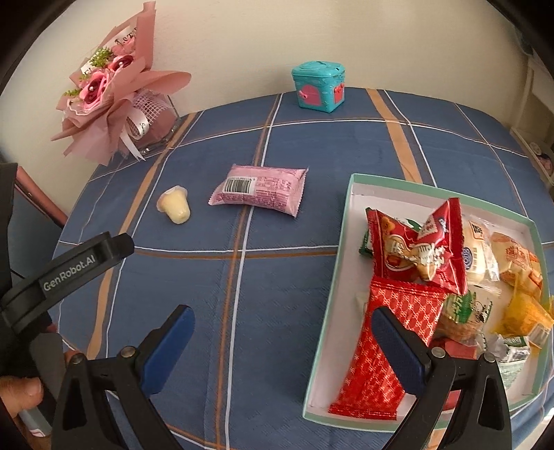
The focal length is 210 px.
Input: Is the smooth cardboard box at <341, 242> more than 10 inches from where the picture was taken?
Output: No
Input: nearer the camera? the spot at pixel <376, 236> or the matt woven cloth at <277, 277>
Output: The spot at pixel <376, 236> sits closer.
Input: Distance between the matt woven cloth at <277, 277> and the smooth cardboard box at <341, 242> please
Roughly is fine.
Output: Around 3 inches, point to point.
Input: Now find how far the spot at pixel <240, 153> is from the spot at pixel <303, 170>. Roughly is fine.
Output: Estimated: 5 inches.
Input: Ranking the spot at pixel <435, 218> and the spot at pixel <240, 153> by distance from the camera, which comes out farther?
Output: The spot at pixel <240, 153>.
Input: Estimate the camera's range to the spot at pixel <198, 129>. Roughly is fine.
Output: The camera is 15 inches from the spot at pixel <198, 129>.
